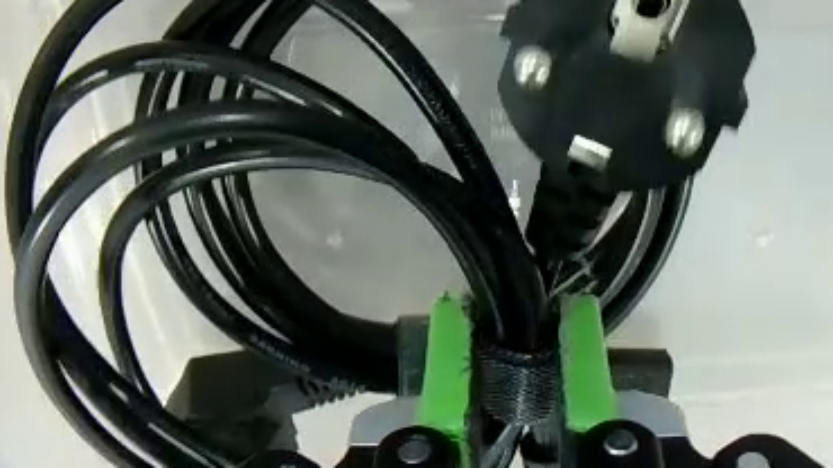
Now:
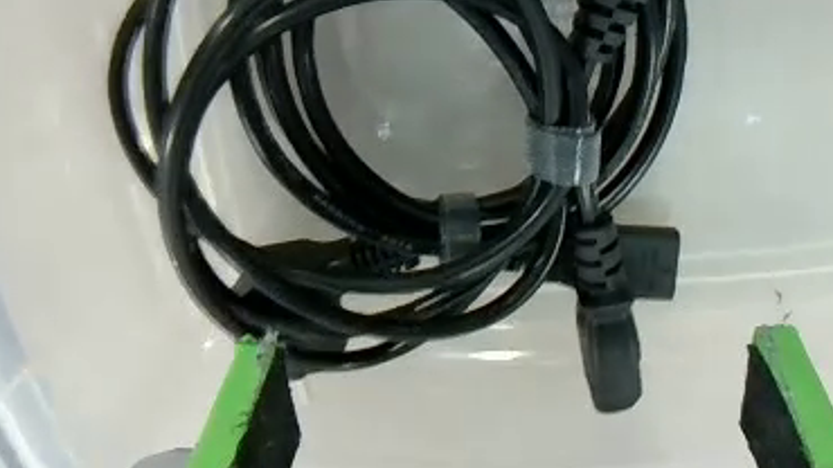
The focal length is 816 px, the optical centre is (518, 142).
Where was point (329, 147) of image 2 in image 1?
[270, 273]
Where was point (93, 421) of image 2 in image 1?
out of view
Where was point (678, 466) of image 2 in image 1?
out of view
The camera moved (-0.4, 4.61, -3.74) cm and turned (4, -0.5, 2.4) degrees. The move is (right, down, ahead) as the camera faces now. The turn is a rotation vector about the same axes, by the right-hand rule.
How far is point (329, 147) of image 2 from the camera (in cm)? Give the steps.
In image 1: (270, 273)
Lens distortion: too large to triangulate
Depth ~ 22.5 cm
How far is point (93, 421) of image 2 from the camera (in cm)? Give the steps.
In image 1: out of view, so can't triangulate
Depth ~ 22.1 cm
